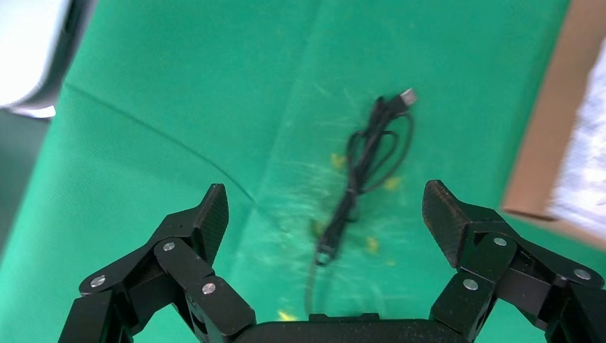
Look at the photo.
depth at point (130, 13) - 22.3 cm
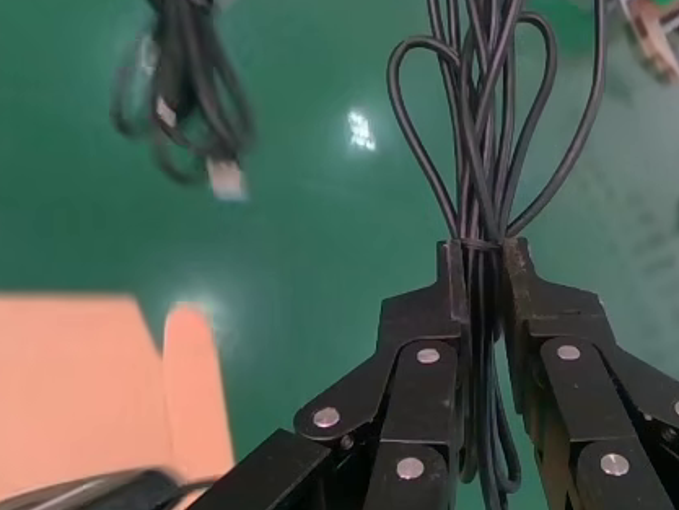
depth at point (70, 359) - 53.9 cm
